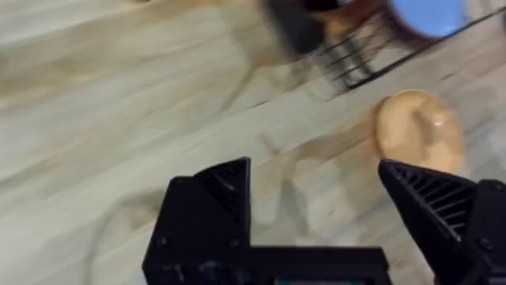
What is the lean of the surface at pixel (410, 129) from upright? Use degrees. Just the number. 88
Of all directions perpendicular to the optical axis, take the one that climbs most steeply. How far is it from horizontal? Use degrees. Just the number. 20
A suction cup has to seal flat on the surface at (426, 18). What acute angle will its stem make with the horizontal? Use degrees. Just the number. 89
